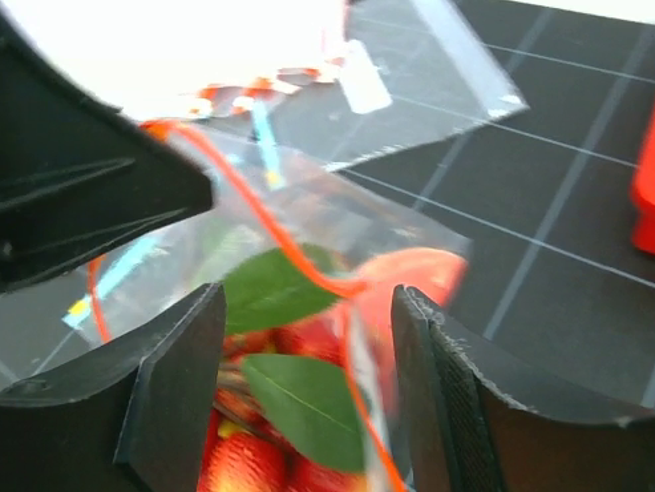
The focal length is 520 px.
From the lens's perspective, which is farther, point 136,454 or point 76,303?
point 76,303

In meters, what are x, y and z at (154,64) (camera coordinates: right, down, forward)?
(-0.205, -0.215, 0.608)

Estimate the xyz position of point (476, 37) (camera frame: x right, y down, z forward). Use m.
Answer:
(0.163, -0.228, 0.568)

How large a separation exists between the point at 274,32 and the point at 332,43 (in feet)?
0.289

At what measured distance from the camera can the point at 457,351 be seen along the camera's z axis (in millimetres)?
95

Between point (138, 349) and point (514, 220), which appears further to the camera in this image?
point (514, 220)

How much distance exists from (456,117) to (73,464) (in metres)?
0.503

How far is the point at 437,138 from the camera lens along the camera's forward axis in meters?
0.502

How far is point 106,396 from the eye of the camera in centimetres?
6.8

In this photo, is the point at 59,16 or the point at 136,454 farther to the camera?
the point at 59,16

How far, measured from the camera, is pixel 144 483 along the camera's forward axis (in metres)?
0.081

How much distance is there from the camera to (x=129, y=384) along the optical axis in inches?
3.02

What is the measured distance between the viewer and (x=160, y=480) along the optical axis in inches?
3.54

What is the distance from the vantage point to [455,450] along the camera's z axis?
0.289 feet

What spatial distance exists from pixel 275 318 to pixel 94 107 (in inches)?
4.37

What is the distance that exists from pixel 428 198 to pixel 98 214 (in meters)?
0.348

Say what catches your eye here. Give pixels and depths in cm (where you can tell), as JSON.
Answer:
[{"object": "zipper", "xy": [287, 240]}, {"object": "bag", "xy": [287, 380], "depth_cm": 21.9}]

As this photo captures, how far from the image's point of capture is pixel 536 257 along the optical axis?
0.416 m
